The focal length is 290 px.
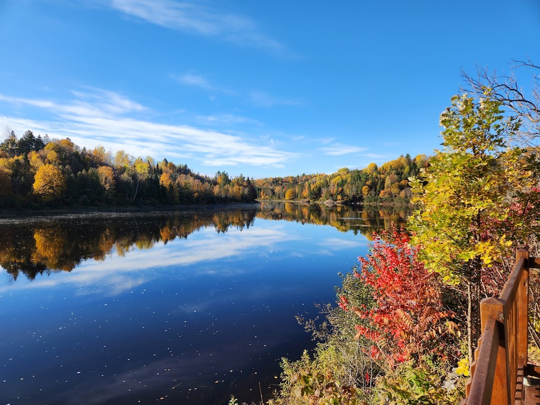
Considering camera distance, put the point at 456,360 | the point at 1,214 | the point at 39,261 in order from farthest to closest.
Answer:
1. the point at 1,214
2. the point at 39,261
3. the point at 456,360

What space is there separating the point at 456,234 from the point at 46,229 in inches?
1875

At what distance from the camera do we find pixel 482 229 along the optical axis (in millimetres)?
5117

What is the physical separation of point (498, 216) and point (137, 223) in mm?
53494

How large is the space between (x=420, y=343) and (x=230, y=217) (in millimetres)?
63044

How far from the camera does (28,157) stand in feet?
237

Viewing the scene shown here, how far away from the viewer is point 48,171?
65312mm

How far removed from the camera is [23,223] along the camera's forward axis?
44094 mm

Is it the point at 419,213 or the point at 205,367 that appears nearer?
the point at 419,213

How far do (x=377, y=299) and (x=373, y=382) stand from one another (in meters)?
2.25

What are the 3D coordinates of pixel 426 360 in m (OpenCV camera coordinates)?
(3.78, 3.82, 6.91)

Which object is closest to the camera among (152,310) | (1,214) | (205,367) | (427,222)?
(427,222)

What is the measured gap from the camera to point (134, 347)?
11.0 m

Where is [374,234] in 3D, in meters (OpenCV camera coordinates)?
(3.27, 1.00, 8.92)

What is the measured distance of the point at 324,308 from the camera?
546 inches

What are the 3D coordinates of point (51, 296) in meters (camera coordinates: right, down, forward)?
(-12.22, 5.27, 16.00)

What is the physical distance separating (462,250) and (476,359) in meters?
4.53

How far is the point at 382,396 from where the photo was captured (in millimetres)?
4633

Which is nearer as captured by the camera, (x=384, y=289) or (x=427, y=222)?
(x=427, y=222)

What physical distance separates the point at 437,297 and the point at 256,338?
7.42 metres

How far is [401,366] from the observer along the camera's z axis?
652 cm

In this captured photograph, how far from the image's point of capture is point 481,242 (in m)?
4.93

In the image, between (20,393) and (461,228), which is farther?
(20,393)
